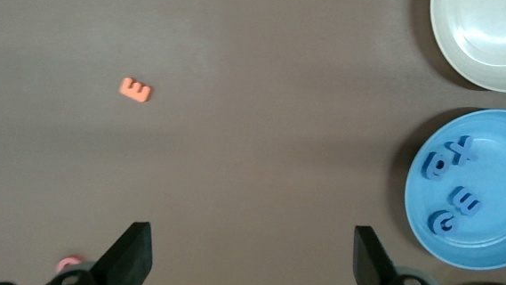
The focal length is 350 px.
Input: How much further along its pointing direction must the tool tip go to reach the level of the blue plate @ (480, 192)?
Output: around 25.7 cm
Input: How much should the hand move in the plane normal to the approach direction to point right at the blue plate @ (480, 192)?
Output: right by 26.6 cm / down by 6.1 cm
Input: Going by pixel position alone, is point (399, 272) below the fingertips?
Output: yes
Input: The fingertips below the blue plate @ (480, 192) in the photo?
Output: yes
